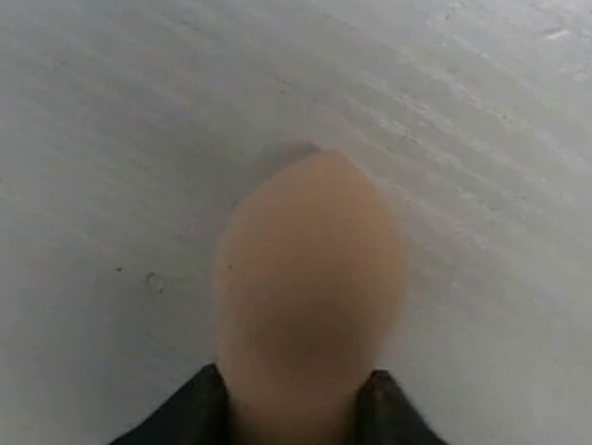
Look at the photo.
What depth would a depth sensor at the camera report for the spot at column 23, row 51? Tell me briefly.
Close to 140mm.

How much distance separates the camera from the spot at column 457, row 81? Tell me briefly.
That's 138mm.

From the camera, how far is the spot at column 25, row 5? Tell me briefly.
I'd say 138mm.

